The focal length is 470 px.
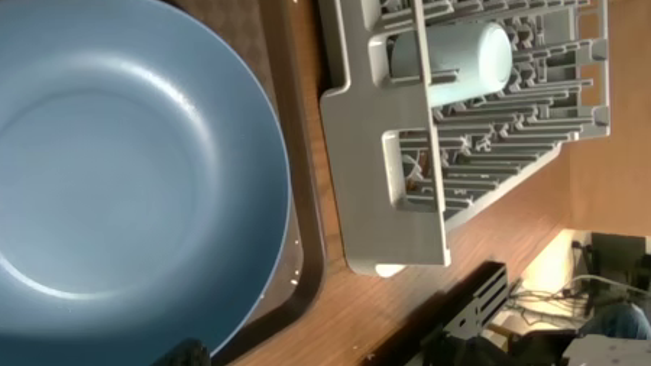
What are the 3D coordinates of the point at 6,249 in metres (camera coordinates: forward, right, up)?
(0.233, -0.159, -0.033)

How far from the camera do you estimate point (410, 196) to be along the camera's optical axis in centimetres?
37.3

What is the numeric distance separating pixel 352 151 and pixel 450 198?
0.139 meters

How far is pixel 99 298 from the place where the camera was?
26.6cm

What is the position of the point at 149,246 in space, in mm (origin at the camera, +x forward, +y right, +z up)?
(287, -107, -39)

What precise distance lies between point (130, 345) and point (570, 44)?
68.6 centimetres

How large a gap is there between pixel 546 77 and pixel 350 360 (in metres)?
0.524

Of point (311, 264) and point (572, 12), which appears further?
point (572, 12)

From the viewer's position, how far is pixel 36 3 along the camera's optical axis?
20.5 centimetres

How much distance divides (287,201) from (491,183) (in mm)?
269

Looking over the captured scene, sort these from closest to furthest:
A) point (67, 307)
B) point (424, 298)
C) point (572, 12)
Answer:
point (67, 307) < point (424, 298) < point (572, 12)

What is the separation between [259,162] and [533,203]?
1.927 ft

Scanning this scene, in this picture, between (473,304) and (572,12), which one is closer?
(473,304)

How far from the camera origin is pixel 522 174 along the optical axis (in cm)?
51.9

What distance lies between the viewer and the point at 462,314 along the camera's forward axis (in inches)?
21.24

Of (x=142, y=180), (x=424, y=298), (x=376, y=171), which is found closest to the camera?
(x=142, y=180)

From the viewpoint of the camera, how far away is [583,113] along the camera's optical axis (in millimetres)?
699

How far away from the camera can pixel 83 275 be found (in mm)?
260

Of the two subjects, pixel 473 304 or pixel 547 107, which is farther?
pixel 547 107

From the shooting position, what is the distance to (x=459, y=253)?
1.896 feet

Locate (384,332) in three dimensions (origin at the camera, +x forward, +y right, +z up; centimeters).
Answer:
(47.0, 5.9, -15.1)

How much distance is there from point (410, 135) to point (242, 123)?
13.5cm

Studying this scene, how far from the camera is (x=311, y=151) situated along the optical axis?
1.202 feet
